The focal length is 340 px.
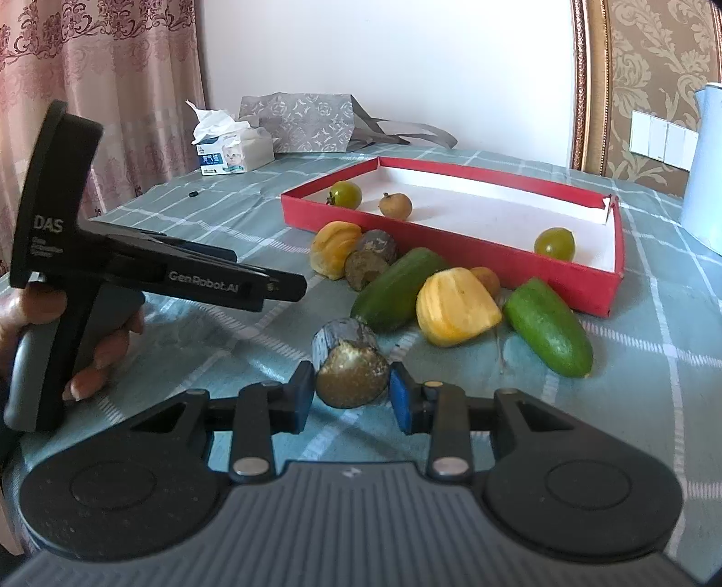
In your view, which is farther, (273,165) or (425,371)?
(273,165)

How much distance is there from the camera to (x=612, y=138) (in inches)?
19.73

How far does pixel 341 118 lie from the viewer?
0.58 meters

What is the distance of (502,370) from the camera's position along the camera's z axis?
174 millimetres

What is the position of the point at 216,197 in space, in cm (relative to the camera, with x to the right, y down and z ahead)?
(-22.0, -14.6, 47.3)

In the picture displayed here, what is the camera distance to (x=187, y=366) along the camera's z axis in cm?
18.7

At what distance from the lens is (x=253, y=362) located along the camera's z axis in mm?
191

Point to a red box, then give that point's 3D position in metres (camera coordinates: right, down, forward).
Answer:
(608, 289), at (0.161, -0.002, 0.180)

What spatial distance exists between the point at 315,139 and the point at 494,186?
0.39 m

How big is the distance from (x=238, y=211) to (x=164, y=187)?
31.7 centimetres

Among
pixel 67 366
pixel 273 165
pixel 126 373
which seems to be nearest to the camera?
pixel 67 366

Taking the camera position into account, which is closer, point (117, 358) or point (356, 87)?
point (117, 358)

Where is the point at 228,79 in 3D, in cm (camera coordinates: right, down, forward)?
(-48.2, -78.9, 100.9)

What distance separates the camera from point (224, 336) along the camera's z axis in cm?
21.0

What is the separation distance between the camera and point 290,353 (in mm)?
197

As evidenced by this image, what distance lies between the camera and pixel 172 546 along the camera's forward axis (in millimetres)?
33

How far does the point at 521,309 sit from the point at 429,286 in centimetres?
5.6

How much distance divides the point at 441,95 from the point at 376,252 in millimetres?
709
